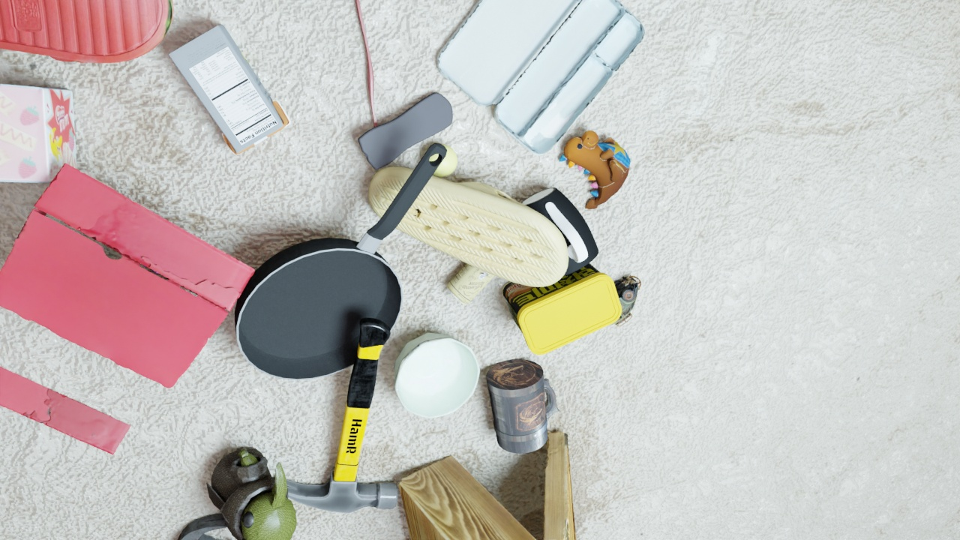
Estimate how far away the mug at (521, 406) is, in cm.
98.3
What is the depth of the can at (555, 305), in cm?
91.6
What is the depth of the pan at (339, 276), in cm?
81.8
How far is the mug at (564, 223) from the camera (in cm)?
87.5
